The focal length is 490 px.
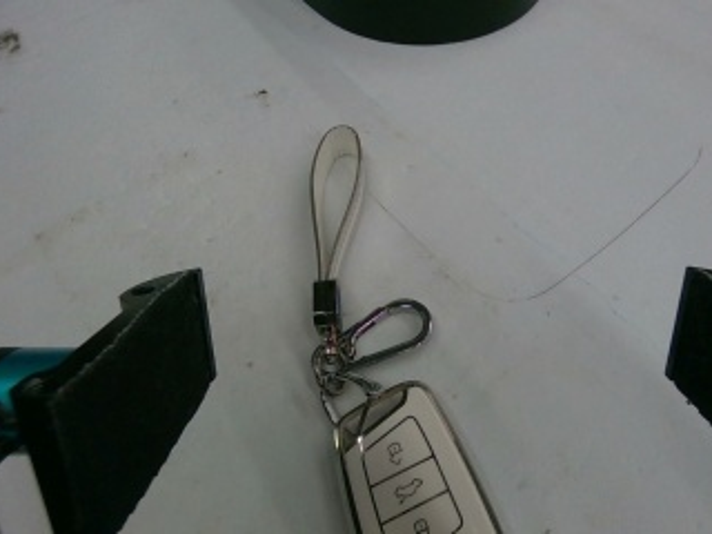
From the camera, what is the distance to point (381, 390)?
168 mm

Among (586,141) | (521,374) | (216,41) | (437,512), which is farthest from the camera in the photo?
(216,41)

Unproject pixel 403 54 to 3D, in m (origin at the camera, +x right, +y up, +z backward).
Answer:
(0.025, 0.112, -0.252)

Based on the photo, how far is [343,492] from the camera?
14.5cm

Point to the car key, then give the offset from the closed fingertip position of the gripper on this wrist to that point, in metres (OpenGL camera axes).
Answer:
(410, 468), offset (0.000, -0.053, -0.030)

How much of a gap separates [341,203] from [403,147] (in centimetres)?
4.1

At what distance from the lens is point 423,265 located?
191 millimetres

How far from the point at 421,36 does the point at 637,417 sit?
20.5 cm

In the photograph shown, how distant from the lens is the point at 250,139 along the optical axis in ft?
0.76

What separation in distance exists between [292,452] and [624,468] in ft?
0.35

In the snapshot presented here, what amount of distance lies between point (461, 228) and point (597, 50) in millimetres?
136

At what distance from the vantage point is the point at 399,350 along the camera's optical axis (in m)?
0.17

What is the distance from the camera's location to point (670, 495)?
14.5 centimetres

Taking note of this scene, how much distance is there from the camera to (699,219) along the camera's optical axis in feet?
0.63

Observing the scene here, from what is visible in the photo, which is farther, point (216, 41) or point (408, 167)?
point (216, 41)

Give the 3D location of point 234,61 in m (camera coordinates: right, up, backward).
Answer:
(-0.064, 0.109, -0.259)

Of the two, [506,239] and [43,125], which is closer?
[506,239]

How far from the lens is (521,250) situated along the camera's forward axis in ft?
0.63
